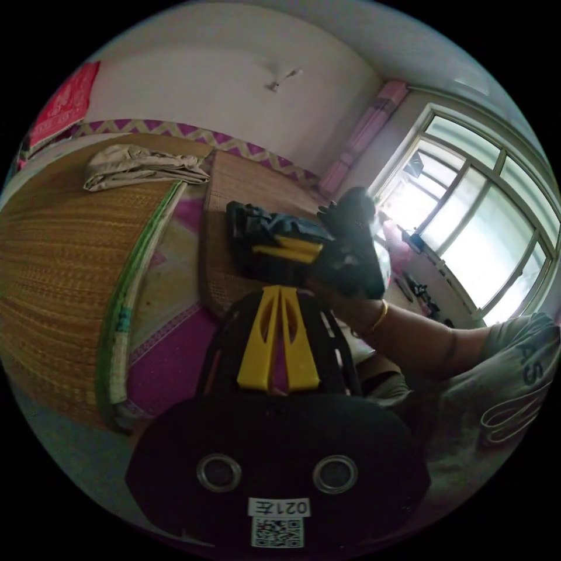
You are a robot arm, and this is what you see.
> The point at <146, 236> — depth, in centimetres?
22.9 centimetres
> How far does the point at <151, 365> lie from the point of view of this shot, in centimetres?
14.2 centimetres
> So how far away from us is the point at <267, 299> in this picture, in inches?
4.2 inches
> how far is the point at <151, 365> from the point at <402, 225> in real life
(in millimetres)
2212 millimetres
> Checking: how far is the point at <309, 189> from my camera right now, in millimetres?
1911 millimetres
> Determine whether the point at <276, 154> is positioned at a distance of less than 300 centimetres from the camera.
yes
